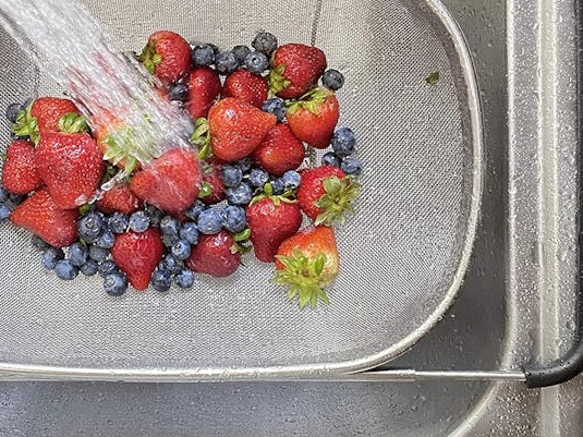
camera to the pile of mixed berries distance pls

74.9cm

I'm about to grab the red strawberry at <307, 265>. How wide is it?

3.6cm

